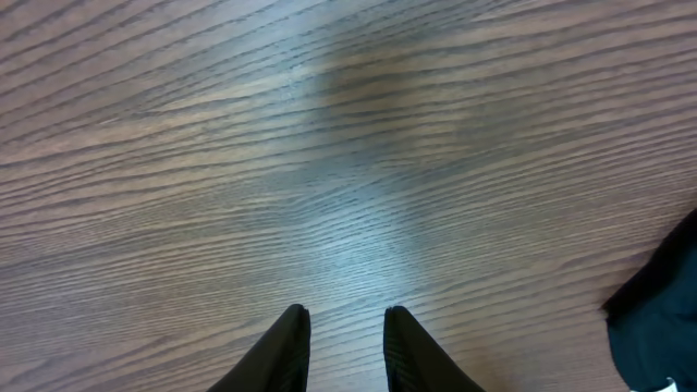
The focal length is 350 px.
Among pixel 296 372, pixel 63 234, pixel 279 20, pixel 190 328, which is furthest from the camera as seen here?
pixel 190 328

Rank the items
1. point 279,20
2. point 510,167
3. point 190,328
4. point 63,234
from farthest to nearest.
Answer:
point 190,328 → point 63,234 → point 510,167 → point 279,20

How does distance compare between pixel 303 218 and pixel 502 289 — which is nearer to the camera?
pixel 303 218

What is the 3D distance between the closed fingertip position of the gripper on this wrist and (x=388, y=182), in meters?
0.131

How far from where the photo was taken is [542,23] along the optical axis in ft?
0.580

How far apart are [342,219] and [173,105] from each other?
0.119m

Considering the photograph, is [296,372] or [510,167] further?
[510,167]

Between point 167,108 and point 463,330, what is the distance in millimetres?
255

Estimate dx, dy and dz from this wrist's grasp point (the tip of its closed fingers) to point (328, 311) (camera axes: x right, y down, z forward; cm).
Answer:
(-1.2, 5.2, 16.7)

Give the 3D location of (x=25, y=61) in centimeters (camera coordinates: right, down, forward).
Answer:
(-17.1, -7.1, 18.8)

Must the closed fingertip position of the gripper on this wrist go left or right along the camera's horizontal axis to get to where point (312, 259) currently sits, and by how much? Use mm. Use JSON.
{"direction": "left", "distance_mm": 23}

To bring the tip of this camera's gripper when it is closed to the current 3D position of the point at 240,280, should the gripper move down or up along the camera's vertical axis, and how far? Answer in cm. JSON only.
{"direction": "down", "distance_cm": 2.6}

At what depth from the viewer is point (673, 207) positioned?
221 mm

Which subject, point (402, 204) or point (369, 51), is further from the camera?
point (402, 204)

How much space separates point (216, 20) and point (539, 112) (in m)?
0.180

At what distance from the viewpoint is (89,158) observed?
0.211 m

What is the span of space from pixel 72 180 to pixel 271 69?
5.75 inches

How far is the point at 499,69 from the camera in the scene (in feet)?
0.613

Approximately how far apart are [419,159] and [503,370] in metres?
0.203

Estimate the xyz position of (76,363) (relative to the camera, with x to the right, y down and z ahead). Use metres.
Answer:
(-0.223, 0.140, 0.290)

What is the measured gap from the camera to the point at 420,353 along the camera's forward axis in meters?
0.065

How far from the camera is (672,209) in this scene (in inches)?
8.74

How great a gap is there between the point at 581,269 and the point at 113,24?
1.053ft

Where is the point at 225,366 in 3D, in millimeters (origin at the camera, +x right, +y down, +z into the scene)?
(-98, 142, 290)

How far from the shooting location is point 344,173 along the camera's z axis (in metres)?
0.214

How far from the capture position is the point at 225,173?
0.705 feet

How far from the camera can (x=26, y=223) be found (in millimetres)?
232
